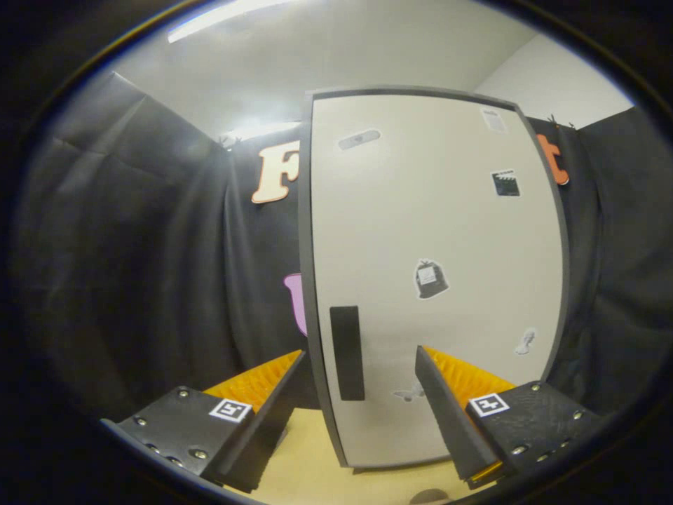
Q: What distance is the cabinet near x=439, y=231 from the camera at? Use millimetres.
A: That's 237 mm.
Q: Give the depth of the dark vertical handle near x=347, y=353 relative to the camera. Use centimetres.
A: It's 24.0 cm away.
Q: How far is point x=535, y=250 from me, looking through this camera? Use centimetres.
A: It's about 21.4 cm away.
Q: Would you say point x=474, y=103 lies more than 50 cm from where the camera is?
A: No.
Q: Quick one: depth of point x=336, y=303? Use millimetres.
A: Approximately 247 mm.
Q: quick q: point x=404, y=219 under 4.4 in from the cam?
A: No.
